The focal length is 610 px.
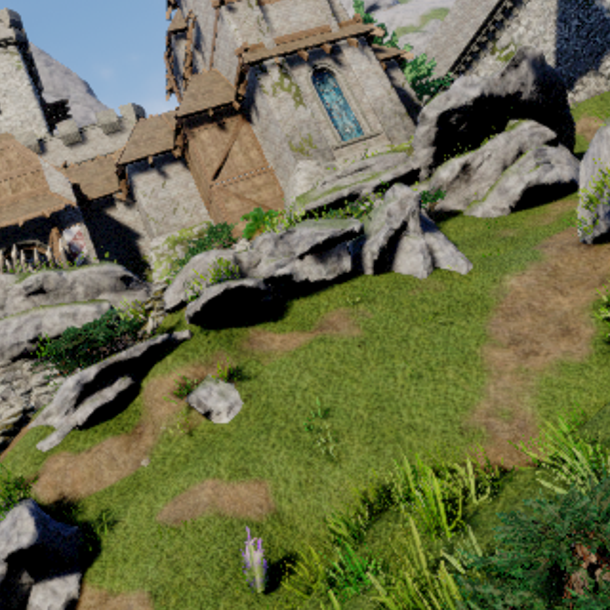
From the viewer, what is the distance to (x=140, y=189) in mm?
29883

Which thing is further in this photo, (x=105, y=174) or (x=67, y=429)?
(x=105, y=174)

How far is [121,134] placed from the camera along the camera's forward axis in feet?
150

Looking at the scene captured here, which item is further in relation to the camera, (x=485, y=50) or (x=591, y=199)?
(x=485, y=50)

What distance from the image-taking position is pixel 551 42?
101 ft

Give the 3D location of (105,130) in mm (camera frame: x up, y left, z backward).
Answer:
(13521, 15154, -45089)

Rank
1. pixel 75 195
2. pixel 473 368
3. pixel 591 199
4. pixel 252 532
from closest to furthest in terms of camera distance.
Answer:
pixel 252 532
pixel 473 368
pixel 591 199
pixel 75 195

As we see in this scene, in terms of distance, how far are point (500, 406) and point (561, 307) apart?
3.46 meters

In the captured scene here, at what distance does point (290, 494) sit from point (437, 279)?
7292 millimetres

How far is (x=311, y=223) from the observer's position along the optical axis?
16.6m

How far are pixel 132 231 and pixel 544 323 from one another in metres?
24.2

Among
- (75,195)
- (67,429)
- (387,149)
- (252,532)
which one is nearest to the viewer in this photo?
(252,532)

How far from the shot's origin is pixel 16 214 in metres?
27.8

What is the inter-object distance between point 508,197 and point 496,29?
62.2ft

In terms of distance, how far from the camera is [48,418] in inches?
536

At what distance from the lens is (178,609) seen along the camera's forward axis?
362 inches

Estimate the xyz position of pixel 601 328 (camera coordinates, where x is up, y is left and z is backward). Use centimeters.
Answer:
(-37, -578, -1203)

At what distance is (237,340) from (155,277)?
15.2 meters

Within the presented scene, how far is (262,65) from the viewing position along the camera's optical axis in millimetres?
26089

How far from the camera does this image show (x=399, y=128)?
26.6 meters

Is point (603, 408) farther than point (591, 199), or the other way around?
point (591, 199)

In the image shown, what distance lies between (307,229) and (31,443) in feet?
26.4

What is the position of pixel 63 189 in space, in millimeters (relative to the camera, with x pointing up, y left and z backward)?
(5753, 11641, -29048)
